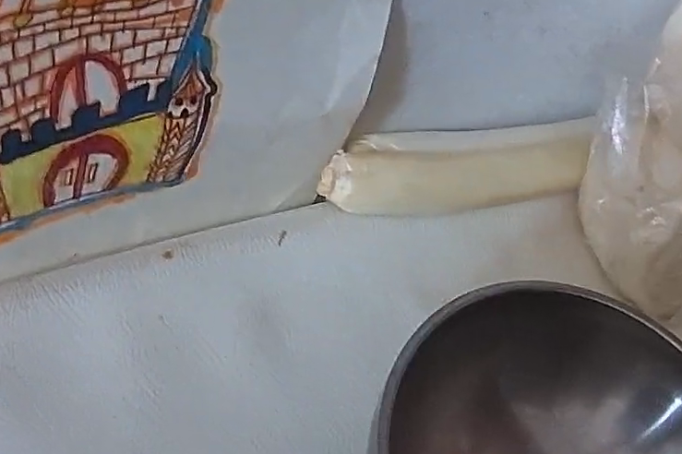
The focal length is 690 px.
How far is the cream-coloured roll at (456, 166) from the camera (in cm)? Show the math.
Actual span ≈ 3.4 cm
Edge pixels: (454, 131), (460, 211)
Span in the image = √((460 - 454)² + (211 - 131)²) = 80 px
Distance from the camera = focal length · actual span / span in the image = 690 · 3.4 / 80 = 29.3 cm
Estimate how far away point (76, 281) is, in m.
0.204
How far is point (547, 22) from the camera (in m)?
0.261
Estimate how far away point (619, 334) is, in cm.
20.2
